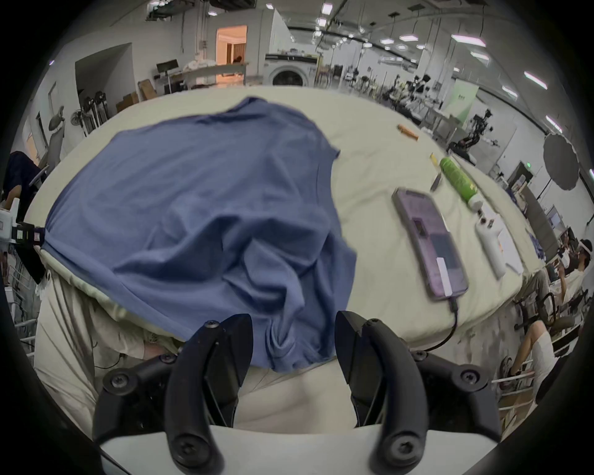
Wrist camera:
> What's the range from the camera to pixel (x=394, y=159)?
The distance between the camera and pixel (x=394, y=159) comes out to 12.6 inches.
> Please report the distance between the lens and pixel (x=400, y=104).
The photo places pixel (x=400, y=104) at a depth of 132.8 inches.
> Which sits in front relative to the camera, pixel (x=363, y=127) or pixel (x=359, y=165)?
Of pixel (x=359, y=165) and pixel (x=363, y=127), the one nearer the lens is pixel (x=359, y=165).
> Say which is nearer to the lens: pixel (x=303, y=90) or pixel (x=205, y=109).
Weighing pixel (x=303, y=90) against pixel (x=205, y=109) for camera distance, the nearer is pixel (x=205, y=109).
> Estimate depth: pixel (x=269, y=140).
Along the camera's viewing axis, pixel (x=269, y=140) is 11.1 inches out.
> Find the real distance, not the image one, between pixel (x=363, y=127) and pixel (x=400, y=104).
Taking depth into account, pixel (x=363, y=127) and pixel (x=400, y=104) are 205.5 inches apart.
